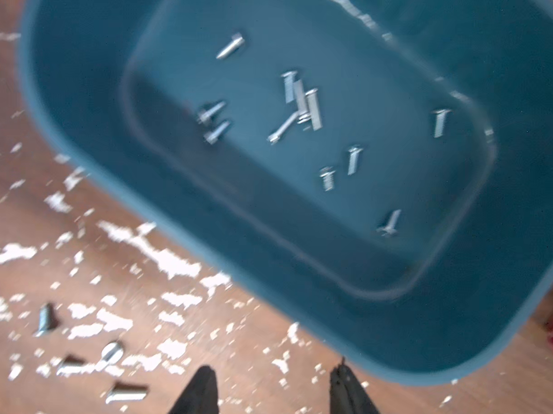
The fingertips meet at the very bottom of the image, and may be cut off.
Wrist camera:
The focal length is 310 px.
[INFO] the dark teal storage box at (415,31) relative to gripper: 3 inches to the right, then 4 inches up, then 5 inches forward
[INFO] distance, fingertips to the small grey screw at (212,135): 5 inches
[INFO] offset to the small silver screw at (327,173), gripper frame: 1 inch to the right, then 1 inch up, then 5 inches forward
